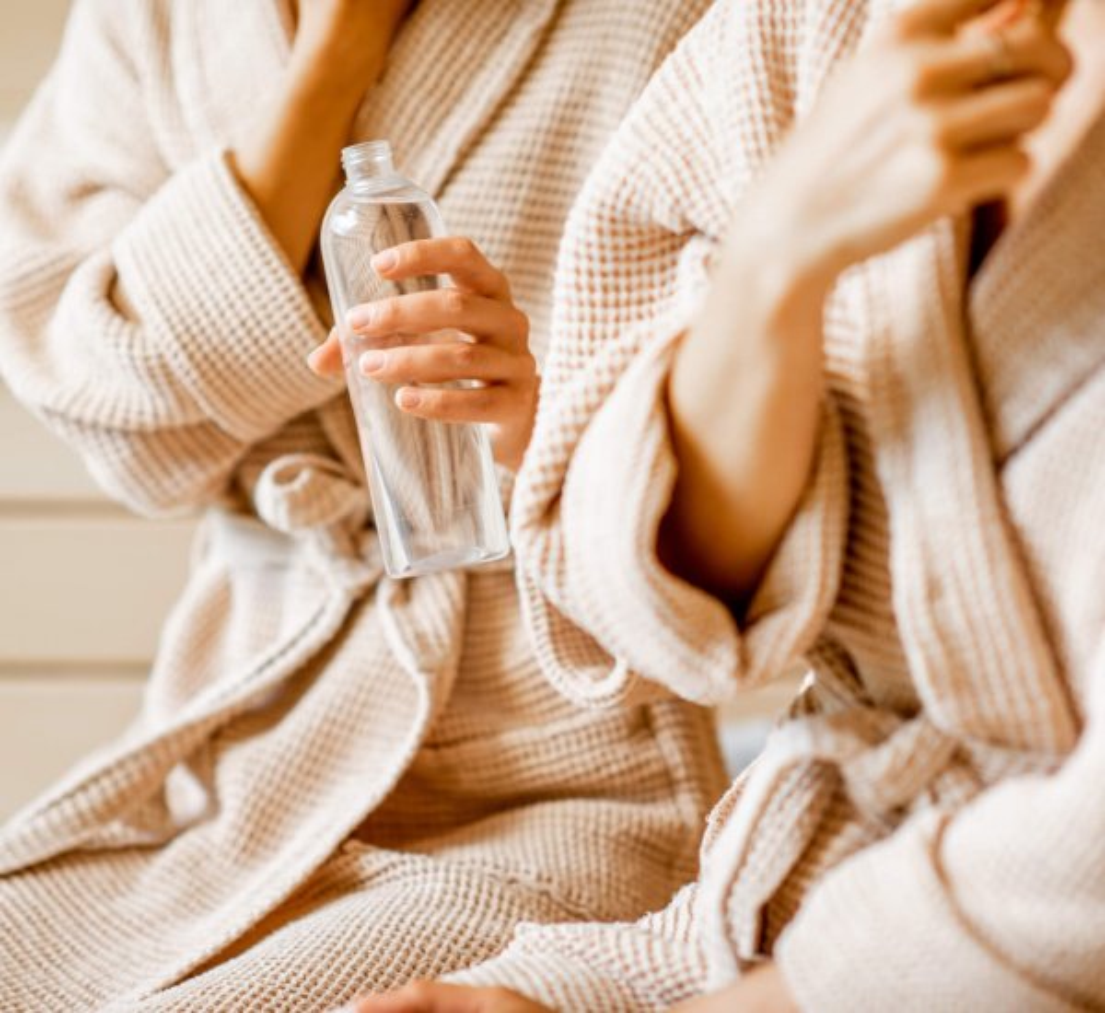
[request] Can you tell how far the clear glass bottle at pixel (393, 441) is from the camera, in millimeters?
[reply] Maybe 1105 mm.
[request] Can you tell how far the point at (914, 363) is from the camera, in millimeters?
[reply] Maybe 905 mm.
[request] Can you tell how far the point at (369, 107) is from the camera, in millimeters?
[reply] Maybe 1252 mm.
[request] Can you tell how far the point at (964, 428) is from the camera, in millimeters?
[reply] Maybe 897 mm.
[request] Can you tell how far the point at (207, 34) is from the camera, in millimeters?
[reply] Maybe 1283 mm.
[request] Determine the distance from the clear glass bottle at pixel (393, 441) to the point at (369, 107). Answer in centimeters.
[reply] It's about 22.4 cm.
